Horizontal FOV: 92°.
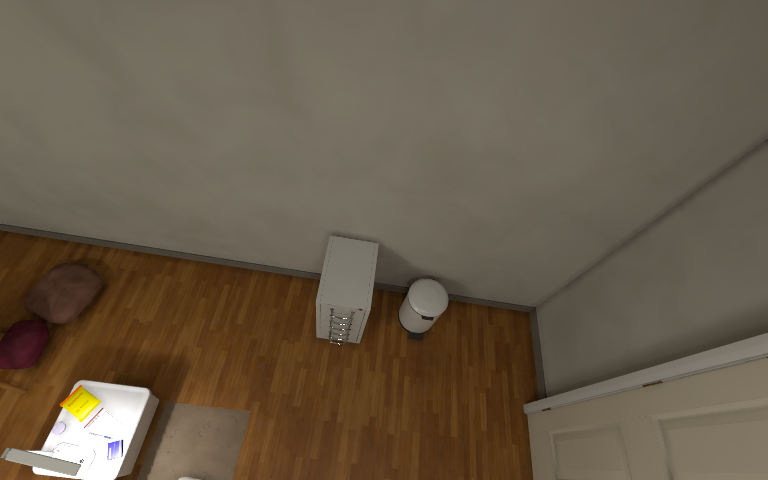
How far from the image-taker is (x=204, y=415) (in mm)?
2082

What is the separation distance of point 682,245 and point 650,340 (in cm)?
43.2

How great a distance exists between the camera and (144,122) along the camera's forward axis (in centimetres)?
151.6

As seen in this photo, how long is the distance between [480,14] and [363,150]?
0.656 meters

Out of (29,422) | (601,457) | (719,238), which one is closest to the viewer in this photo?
(719,238)

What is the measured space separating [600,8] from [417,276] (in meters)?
1.715

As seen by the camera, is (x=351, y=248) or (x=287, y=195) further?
(x=351, y=248)

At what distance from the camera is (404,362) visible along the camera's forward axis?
239.9 cm

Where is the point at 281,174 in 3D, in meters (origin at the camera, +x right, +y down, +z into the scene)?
(-0.469, -0.300, 1.705)

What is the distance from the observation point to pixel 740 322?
1.273 m

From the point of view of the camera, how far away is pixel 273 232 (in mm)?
2148

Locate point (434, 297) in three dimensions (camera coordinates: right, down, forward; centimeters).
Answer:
(30.4, 34.6, 223.7)

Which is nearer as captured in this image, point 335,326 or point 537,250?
point 537,250

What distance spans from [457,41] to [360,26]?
0.291 meters

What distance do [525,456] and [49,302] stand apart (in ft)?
9.645

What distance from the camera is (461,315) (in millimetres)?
2626

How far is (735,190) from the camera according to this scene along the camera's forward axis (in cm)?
136.5

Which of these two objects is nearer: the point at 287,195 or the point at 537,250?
the point at 287,195

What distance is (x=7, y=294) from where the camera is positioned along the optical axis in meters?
2.256

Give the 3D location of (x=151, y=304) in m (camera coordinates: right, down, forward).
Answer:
(-1.468, 0.407, 2.351)

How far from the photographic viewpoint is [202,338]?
7.519 ft

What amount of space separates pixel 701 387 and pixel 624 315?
1.858 ft

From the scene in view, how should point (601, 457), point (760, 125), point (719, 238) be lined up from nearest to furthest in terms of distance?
point (760, 125) < point (719, 238) < point (601, 457)
